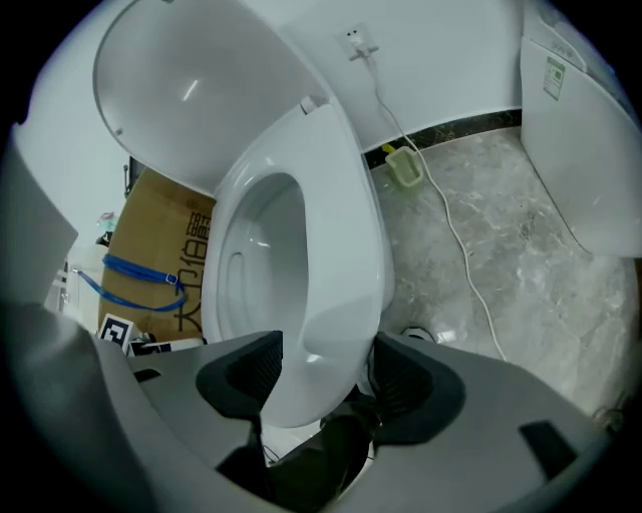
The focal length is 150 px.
Length of the straight line joining the surface at (259, 130) and the seat located at (346, 230)?
10.2 inches
the camera and the seat located at (346, 230) less than 8 inches apart? Reply YES or NO.
YES
Tell me how far into the scene the surface at (259, 130) sits, measured from the camera.
8.2 inches
Pick the nearer of the surface at (399, 263) and the surface at (318, 117).
The surface at (318, 117)
What's the as-the-crow-flies distance from the surface at (318, 117) to the surface at (453, 173)?
21.3 inches
